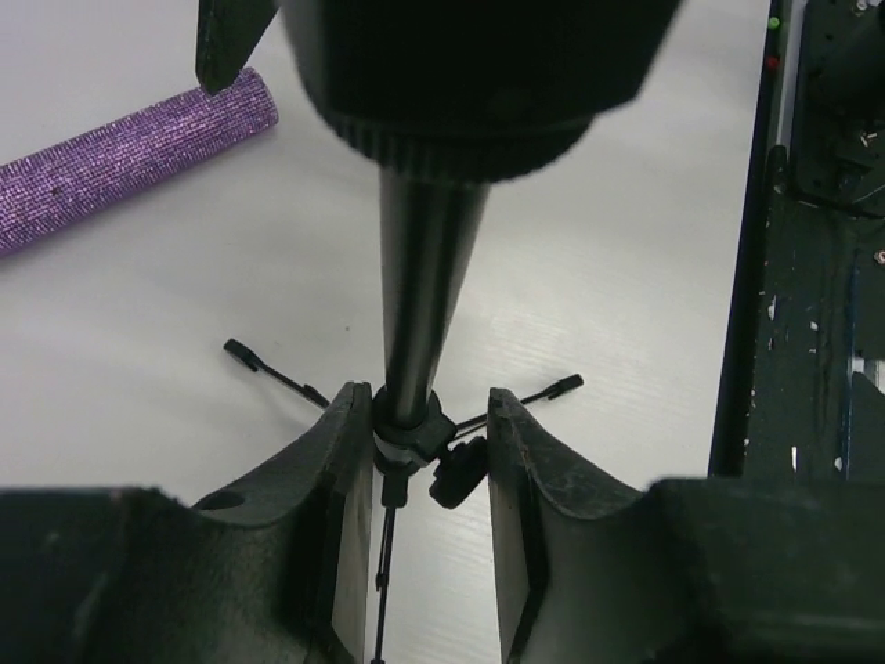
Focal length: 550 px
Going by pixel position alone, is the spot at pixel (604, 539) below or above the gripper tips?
In the photo, the spot at pixel (604, 539) is below the gripper tips.
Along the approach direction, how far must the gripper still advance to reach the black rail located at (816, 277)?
Roughly 17.4 centimetres.
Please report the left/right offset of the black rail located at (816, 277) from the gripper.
Roughly 25.2 centimetres right.
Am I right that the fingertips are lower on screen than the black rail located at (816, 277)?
Yes.
